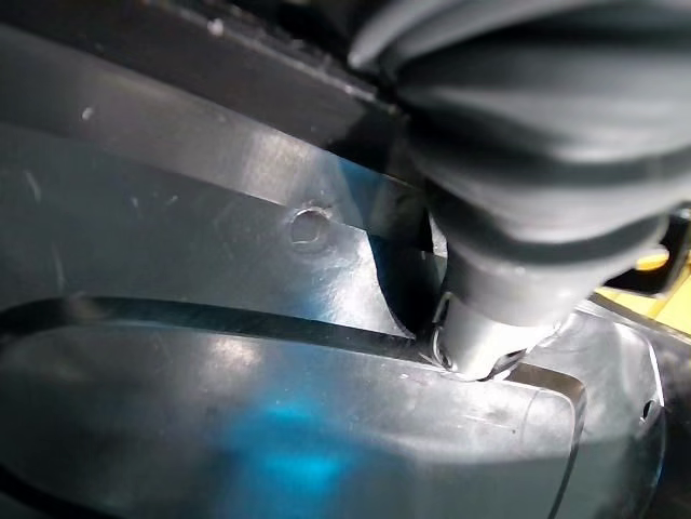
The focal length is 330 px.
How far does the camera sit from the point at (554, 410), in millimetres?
133 mm
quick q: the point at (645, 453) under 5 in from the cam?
no
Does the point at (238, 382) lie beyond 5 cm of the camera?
yes
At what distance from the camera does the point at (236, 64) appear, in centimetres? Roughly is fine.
6 cm
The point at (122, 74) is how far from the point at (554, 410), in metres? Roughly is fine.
0.17 m
